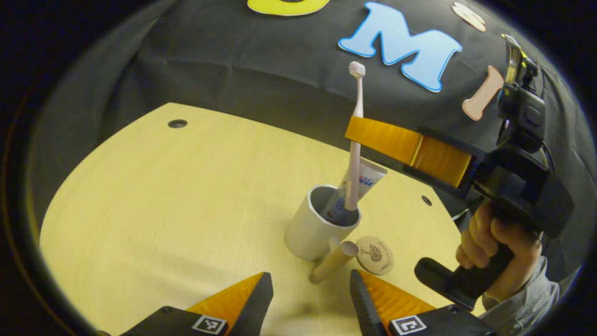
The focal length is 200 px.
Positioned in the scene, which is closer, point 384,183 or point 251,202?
point 251,202

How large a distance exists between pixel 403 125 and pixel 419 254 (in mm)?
515

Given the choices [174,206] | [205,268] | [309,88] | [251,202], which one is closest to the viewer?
[205,268]

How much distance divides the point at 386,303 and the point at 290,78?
0.660 meters

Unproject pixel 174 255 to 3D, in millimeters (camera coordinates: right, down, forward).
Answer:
(-177, 128, 199)

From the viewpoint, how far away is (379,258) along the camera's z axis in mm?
321

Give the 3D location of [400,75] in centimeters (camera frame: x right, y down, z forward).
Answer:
(34.0, -37.9, 52.8)

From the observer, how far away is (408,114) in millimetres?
604

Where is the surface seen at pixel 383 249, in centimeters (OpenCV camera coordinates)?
(18.1, 19.5, 34.5)

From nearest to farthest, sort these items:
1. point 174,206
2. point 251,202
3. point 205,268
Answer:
point 205,268
point 174,206
point 251,202

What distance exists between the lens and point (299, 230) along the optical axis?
25.5cm

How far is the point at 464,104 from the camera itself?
527 mm

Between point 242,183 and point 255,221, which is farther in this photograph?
point 242,183

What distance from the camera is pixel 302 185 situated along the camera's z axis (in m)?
0.438

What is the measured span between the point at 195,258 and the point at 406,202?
0.616 metres

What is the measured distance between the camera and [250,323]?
0.071 metres

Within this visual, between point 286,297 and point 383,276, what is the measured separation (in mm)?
201

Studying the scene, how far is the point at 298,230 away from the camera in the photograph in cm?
25.8

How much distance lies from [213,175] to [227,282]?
0.779 ft

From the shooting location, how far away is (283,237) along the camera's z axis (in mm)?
297

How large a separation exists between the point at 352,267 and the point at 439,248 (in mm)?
351

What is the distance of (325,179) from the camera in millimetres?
489

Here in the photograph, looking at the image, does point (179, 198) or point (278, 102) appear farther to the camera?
point (278, 102)
